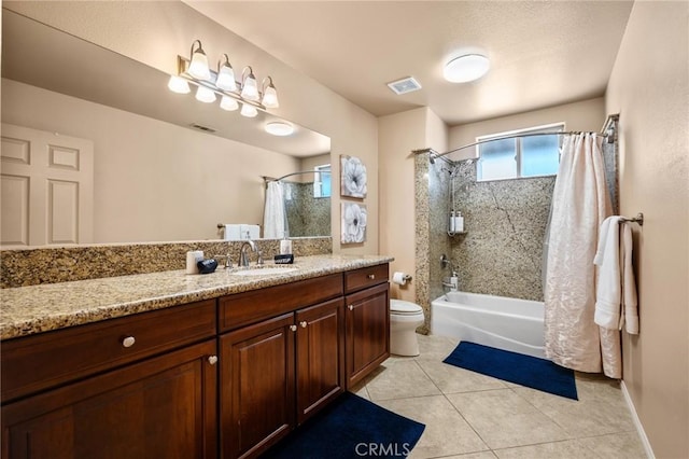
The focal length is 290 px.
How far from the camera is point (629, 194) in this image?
182 centimetres

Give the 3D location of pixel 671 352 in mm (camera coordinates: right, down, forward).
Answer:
(1297, 489, 1153)

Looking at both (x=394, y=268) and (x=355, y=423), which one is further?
(x=394, y=268)

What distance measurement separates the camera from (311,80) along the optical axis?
2.46 metres

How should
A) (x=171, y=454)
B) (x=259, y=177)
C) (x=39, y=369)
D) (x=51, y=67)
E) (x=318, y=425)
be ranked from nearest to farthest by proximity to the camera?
(x=39, y=369)
(x=171, y=454)
(x=51, y=67)
(x=318, y=425)
(x=259, y=177)

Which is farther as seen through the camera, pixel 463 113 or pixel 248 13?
pixel 463 113

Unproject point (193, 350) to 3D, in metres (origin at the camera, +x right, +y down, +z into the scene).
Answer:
(-0.56, 0.45, 1.07)

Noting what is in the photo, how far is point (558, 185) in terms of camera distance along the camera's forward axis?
2.43 meters

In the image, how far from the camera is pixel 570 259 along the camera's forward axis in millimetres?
2275

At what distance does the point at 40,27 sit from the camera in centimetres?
120

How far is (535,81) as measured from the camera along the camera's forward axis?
250 cm

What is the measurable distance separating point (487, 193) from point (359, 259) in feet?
6.81

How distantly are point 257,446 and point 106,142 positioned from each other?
1.56 metres

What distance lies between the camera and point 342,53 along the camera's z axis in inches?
83.4

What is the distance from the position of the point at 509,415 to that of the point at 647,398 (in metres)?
0.66

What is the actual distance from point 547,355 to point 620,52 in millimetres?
2288

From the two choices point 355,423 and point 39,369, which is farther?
point 355,423

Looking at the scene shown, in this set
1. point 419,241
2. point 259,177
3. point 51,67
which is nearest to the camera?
point 51,67

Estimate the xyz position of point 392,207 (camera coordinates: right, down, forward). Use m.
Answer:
(0.53, -0.24, 3.22)

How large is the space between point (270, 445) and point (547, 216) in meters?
3.22

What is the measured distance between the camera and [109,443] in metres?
0.88

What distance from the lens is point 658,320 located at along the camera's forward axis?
4.26 ft

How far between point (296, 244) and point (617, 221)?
81.4 inches
